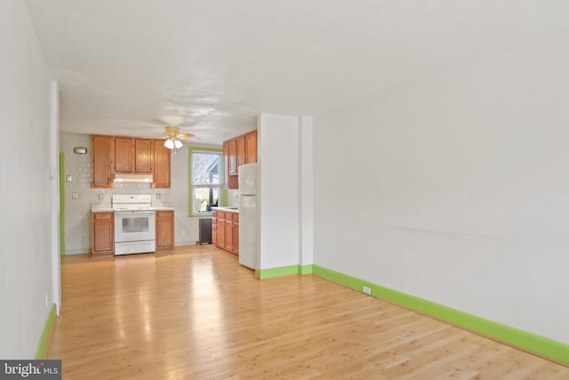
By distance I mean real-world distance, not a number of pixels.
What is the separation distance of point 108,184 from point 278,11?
20.1 feet

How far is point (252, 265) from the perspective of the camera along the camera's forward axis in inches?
206

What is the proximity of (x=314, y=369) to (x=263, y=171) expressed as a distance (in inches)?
119

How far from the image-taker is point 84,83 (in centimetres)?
347

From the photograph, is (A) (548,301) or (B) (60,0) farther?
(A) (548,301)

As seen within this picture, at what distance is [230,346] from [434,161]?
2674mm

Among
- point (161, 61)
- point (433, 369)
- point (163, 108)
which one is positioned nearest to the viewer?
point (433, 369)

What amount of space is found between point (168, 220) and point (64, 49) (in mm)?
4820

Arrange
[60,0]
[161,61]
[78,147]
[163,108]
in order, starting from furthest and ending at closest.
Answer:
1. [78,147]
2. [163,108]
3. [161,61]
4. [60,0]

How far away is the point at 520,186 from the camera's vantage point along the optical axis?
104 inches

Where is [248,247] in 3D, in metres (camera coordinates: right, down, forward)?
(-0.61, 0.98, 5.32)

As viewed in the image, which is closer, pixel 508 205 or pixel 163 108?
pixel 508 205

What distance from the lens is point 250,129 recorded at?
5875mm

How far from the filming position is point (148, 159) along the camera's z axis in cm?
712

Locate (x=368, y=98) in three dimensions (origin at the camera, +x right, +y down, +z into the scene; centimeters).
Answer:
(108, -117, 403)

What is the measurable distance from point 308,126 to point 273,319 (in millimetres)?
3014

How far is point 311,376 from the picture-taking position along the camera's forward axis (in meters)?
2.23

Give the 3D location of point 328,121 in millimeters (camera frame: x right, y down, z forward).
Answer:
(667, -1037, 4766)

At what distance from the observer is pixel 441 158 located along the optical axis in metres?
3.23

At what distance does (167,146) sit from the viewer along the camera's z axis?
5.56 meters

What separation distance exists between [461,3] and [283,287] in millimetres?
3679

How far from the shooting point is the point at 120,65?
2977mm

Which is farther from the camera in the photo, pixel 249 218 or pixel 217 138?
pixel 217 138
